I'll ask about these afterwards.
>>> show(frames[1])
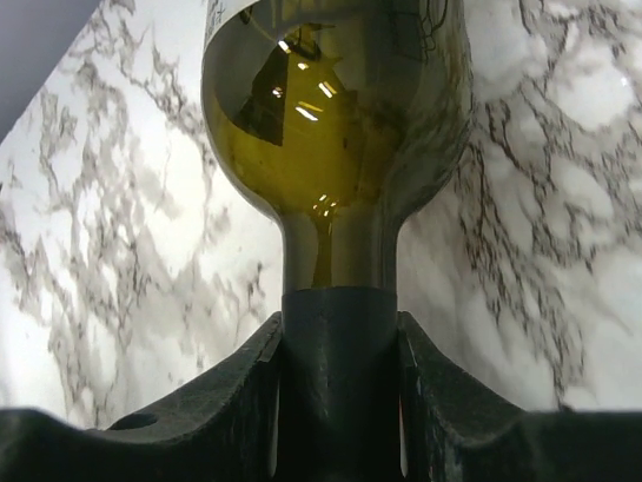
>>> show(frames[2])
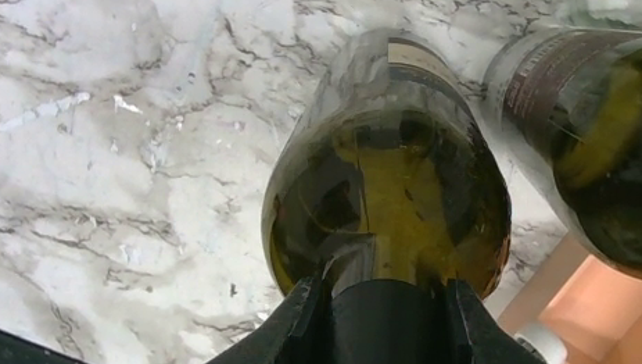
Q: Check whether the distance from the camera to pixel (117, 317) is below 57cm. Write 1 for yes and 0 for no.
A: 1
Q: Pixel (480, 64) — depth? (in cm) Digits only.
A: 34.1
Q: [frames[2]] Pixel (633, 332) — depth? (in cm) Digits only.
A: 34.0
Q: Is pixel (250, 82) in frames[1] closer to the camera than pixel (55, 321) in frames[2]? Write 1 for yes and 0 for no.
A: 1
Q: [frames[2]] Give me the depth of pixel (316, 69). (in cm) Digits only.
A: 35.4
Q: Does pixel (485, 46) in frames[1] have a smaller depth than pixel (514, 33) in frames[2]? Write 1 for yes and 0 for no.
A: 1
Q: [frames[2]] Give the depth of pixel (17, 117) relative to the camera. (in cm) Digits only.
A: 38.2
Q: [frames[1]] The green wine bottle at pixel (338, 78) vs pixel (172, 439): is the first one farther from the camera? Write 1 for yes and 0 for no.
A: 1
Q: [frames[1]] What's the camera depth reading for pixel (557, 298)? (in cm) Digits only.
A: 15.4
